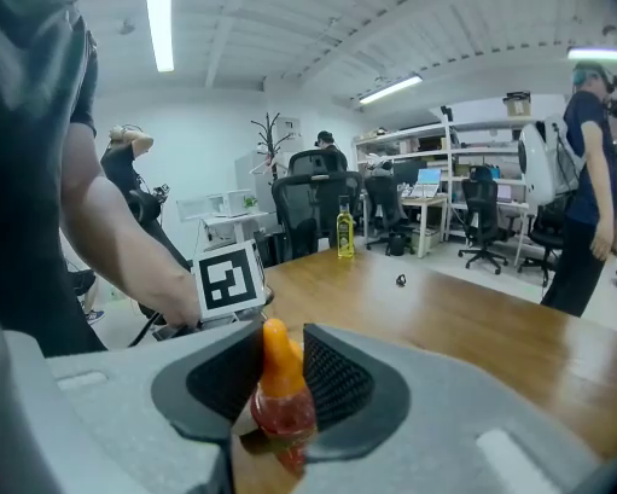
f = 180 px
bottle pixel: (283, 400)
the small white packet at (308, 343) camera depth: Small white packet not found
